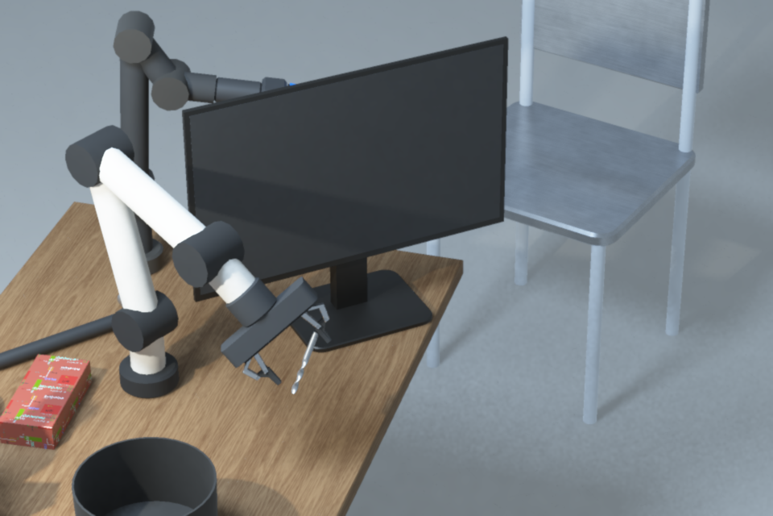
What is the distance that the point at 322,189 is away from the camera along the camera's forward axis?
11.496 feet

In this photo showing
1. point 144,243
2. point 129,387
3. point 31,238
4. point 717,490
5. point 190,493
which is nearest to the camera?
point 190,493

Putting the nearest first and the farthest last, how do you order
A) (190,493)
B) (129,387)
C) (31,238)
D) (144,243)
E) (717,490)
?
(190,493), (129,387), (144,243), (717,490), (31,238)

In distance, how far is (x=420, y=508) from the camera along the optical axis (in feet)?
14.474

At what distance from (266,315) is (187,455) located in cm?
22.9

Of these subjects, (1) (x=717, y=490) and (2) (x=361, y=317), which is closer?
(2) (x=361, y=317)

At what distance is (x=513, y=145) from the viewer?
469.3 cm

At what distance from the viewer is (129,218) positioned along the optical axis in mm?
3355

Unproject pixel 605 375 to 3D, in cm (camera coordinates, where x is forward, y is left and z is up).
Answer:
(478.7, -46.5, -24.9)

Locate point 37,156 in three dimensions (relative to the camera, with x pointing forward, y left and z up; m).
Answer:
(5.597, 0.868, 0.253)

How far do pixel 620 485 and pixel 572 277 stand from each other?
761 millimetres

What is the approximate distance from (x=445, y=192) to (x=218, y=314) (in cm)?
42.0

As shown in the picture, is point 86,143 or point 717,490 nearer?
point 86,143

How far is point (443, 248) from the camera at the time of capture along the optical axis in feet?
17.119

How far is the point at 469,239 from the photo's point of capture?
5.253m

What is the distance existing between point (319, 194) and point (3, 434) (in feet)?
1.997

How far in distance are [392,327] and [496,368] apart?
1.233 m

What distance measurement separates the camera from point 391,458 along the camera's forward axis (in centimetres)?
454.8

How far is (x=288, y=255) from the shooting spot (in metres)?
3.538

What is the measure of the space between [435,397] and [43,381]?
4.722 ft

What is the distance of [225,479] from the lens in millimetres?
3292

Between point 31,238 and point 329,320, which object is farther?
point 31,238

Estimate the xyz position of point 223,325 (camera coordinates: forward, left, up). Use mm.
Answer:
(3631, 263, -109)
